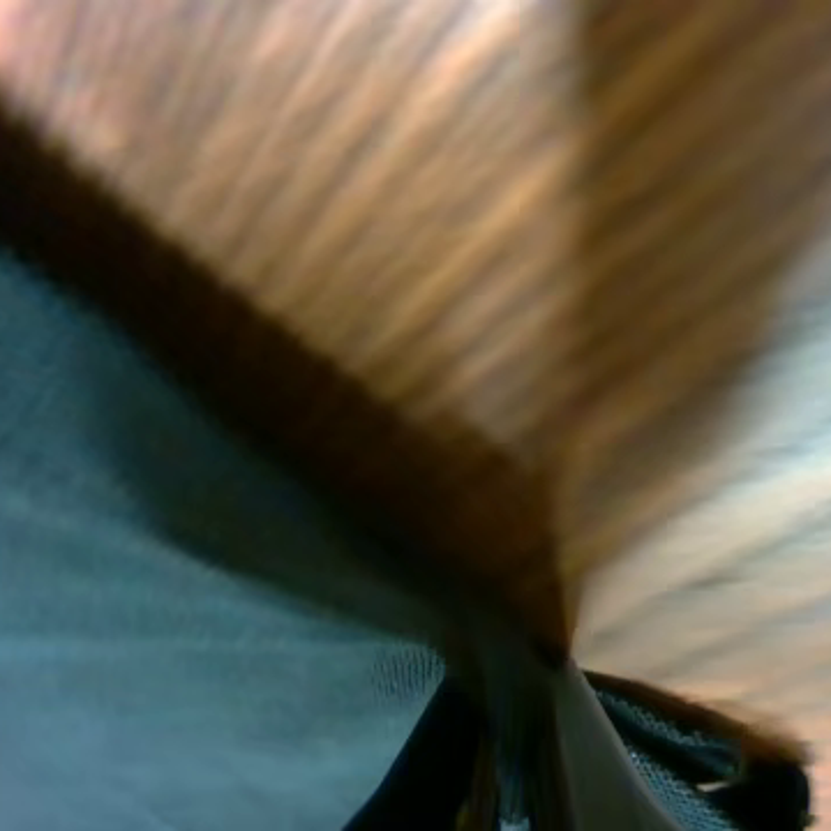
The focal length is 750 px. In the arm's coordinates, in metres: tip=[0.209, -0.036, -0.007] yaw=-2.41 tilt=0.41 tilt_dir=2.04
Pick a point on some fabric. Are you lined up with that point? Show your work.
Fabric: pixel (45, 679)
Where the gripper would land: (513, 668)
Offset right in the picture ≈ -0.075 m
Offset up in the picture ≈ -0.022 m
Picture right, in the arm's axes = (cos(yaw), sin(yaw)) = (cos(-2.41), sin(-2.41)) = (-0.744, -0.668)
Picture up, in the arm's axes = (-sin(yaw), cos(yaw)) = (0.668, -0.744)
Move = offset right × picture right + offset up × picture up = -0.075 × (-0.744, -0.668) + (-0.022) × (0.668, -0.744) = (0.041, 0.066) m
Target = tip + move = (0.209, -0.036) + (0.041, 0.066) = (0.250, 0.030) m
Length of the move = √(0.041² + 0.066²) = 0.078 m
Lined up (within 0.02 m)? 0.078 ≥ 0.02, so no
